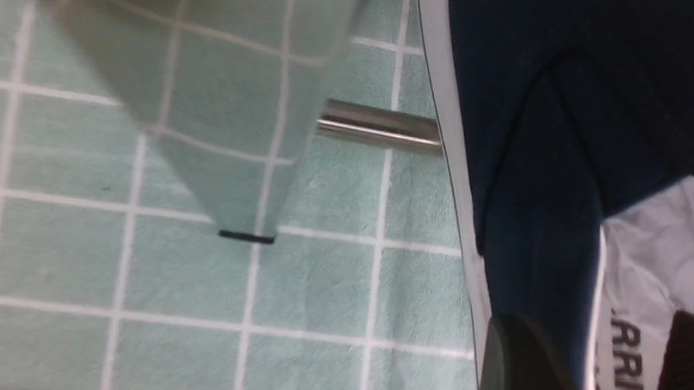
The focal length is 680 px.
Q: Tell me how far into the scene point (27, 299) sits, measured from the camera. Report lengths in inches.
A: 9.9
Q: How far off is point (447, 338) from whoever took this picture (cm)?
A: 26.9
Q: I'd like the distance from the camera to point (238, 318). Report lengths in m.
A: 0.260
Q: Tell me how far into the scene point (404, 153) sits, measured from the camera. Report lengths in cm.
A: 27.5
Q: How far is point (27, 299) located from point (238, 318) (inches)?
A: 3.0
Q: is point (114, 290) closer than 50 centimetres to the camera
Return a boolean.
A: true
